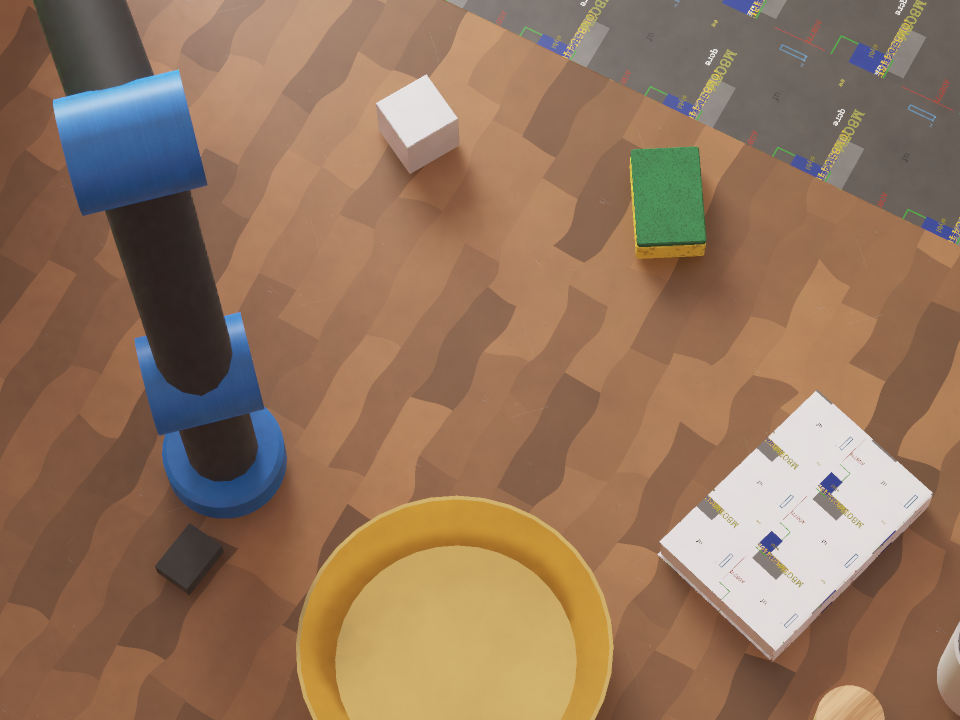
Prompt: So how far away from us is the sponge seen at (667, 202) in this picture? [meters] Tell me briefly.
Response: About 2.20 m.

Prompt: Tell me the distance between the camera and the book seen at (794, 525). [meters] Tell me briefly.
Response: It's about 2.09 m away.

Prompt: What's nearer the camera in this picture, the point at (178, 178) or the block seen at (189, 559)? Tell me briefly.
Response: Should be the point at (178, 178).

Prompt: What depth does the camera see the cube seen at (418, 124) at? [meters] Tell me briefly.
Response: 2.21 m or so.

Prompt: In this photo, does the point at (461, 609) lie less than 3 m from the point the shot was taken from? Answer yes or no.
Response: yes

Prompt: How far into the scene is the point at (339, 697), counting from the camera? [meters] Tell me briefly.
Response: The point at (339, 697) sits about 2.07 m away.

Prompt: Estimate the distance from the camera to the point at (61, 396). [meters] Tell me briefly.
Response: The point at (61, 396) sits about 2.18 m away.

Prompt: distance from the block seen at (189, 559) to the point at (339, 697)? [meters] Tell me briefly.
Response: Around 0.16 m.

